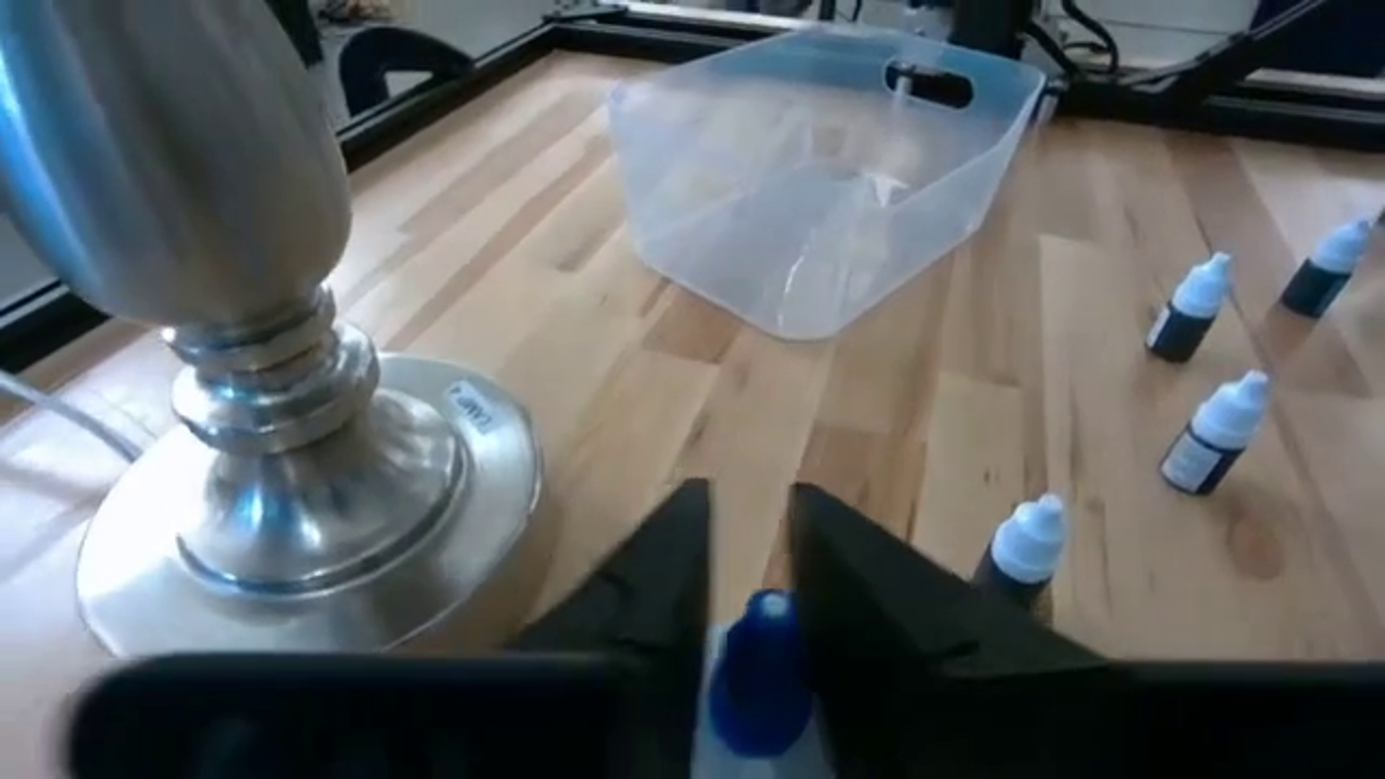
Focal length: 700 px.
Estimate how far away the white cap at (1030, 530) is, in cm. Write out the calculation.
True span ≈ 2.6 cm
Edge pixels: (1017, 581), (1040, 497)
Span in pixels = √((1040 − 1017)² + (581 − 497)²) = 87 px
Distance from the camera = focal length × true span / span in pixels = 700 × 2.6 / 87 = 20.9 cm
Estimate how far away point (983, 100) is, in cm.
42.0
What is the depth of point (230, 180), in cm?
13.2
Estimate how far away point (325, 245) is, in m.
0.150
